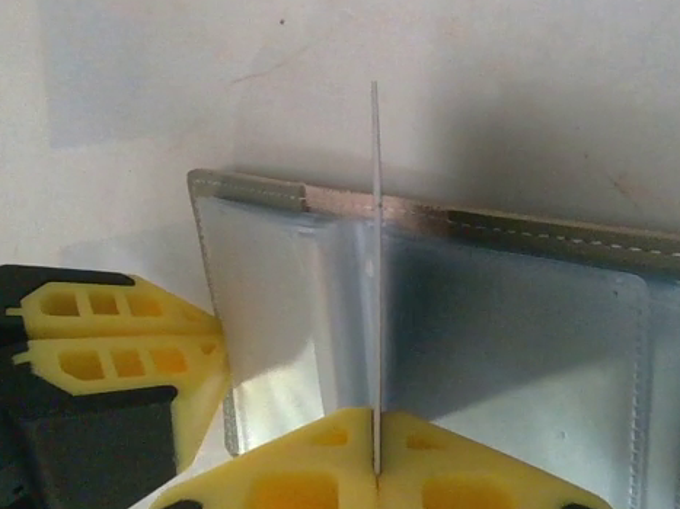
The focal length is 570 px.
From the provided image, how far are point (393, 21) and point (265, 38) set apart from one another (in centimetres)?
4.5

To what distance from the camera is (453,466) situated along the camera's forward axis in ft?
0.238

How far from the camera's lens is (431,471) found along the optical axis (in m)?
0.071

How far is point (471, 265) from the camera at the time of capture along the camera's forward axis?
110 mm

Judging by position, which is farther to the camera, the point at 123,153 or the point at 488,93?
the point at 123,153

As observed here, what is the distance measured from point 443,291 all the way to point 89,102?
0.194 m

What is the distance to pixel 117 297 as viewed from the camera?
0.580 feet

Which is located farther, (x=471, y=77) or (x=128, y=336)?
(x=128, y=336)

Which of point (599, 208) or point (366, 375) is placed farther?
point (366, 375)

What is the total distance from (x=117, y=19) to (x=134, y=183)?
61 mm

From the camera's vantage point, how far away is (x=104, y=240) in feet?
0.864

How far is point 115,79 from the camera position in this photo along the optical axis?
0.221 meters

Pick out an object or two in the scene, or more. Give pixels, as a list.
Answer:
- credit card [376,250]

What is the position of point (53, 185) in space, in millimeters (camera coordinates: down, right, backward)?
(-36, -147, -300)

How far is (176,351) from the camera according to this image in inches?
6.71

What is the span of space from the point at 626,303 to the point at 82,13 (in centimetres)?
23.1

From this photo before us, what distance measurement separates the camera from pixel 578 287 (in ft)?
0.309

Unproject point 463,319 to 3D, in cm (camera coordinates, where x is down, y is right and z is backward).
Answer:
(1.3, 2.5, -11.3)
